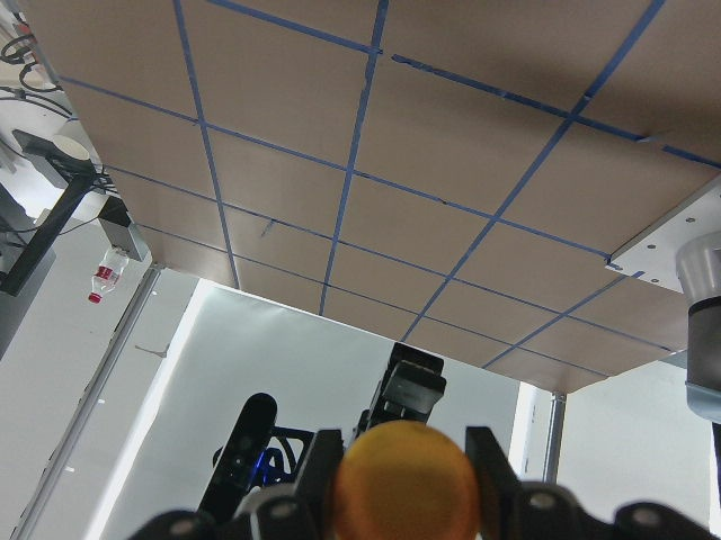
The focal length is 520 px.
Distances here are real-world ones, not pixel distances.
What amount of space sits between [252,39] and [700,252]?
0.64 meters

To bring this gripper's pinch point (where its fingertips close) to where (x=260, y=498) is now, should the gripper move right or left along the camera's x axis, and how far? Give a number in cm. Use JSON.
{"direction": "left", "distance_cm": 3.4}

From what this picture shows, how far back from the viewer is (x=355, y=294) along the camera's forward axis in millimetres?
1250

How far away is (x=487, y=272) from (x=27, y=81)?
896 mm

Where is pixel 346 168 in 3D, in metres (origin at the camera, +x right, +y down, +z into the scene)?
(-0.025, -0.158, 0.811)

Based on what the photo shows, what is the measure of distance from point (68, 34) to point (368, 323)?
3.079 feet

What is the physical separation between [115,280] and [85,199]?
257mm

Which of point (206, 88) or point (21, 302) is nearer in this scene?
point (206, 88)

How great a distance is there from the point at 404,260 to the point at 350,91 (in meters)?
0.43

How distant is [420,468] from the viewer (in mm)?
132

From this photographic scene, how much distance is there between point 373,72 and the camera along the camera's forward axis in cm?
62.4

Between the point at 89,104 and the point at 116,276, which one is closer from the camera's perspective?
the point at 89,104

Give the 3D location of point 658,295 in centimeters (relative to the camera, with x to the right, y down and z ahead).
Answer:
(50.0, 4.3, 88.5)

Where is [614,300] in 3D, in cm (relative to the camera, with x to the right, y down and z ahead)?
(45.2, 5.6, 94.1)

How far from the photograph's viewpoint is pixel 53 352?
251.9cm

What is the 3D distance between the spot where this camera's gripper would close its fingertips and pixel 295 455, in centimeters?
21.9

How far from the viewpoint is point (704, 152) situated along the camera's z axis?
0.59 meters

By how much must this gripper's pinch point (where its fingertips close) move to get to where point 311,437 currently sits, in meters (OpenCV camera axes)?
(-0.046, 0.054, 0.189)

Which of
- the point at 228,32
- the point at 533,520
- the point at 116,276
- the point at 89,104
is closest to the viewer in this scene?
the point at 533,520

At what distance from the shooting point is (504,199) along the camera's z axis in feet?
2.53

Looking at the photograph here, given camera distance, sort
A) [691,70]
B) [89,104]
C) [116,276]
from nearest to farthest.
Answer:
1. [691,70]
2. [89,104]
3. [116,276]

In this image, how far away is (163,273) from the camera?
1.50m

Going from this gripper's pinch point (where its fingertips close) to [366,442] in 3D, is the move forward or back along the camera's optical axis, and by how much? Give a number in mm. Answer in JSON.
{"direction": "back", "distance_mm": 21}

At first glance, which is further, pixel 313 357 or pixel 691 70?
pixel 313 357

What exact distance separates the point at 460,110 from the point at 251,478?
49.2 cm

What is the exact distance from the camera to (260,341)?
8.283 feet

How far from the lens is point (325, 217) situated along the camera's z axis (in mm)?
966
